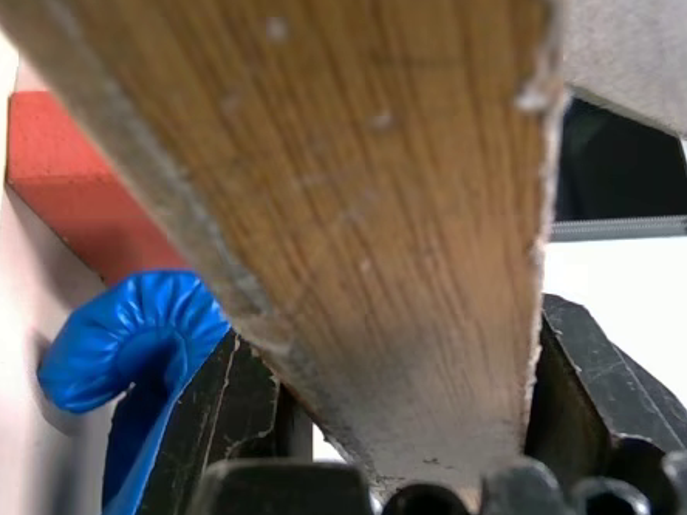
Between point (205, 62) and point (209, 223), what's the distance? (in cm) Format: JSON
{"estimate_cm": 1.8}
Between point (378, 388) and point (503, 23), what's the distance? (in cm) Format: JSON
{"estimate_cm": 3.9}
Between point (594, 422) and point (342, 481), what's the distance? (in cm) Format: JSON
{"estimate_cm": 2.8}
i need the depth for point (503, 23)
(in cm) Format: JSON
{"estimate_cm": 4.7}
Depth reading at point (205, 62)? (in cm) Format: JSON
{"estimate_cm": 4.9}
